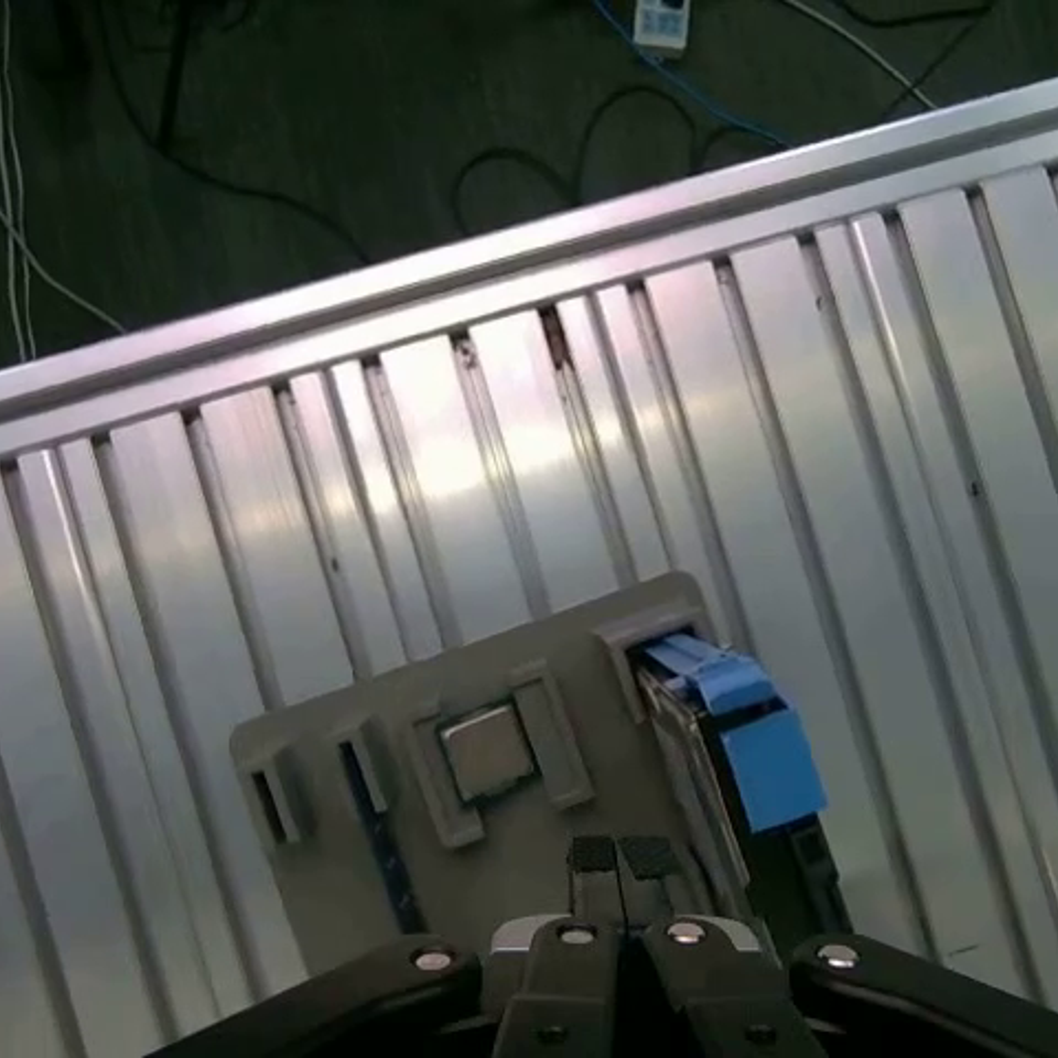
Question: To widen the gap between the disk and the chip at x=497, y=752 by nudging only the chip at x=497, y=752, which side of the chip at x=497, y=752 do you touch, right or left, in the camera's view?
Answer: Right.

Question: If the disk tows the chip at x=497, y=752 behind it, which way is the pair heading in the image, left or right?
Answer: Right.

Question: Want the holder at x=353, y=761 farther from the image centre? Push it from which side, left or right?
Answer: Right.

